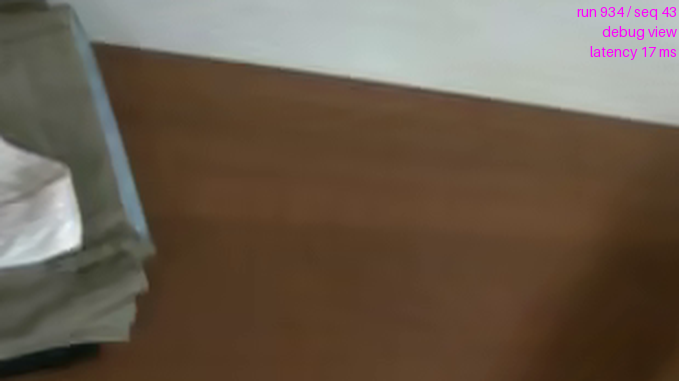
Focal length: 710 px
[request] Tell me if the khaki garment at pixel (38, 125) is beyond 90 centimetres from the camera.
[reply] No.
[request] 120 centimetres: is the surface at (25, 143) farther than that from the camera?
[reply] No.
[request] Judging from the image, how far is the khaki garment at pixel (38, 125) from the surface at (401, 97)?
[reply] 31.9 centimetres.
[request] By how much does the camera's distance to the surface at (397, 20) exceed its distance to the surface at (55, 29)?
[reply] 8.8 centimetres.
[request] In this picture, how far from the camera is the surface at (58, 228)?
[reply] 46.4 centimetres.
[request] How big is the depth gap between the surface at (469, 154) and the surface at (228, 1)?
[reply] 10.8 centimetres.
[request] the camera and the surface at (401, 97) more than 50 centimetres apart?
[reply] Yes.
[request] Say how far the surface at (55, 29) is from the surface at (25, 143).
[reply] 8.0 centimetres.
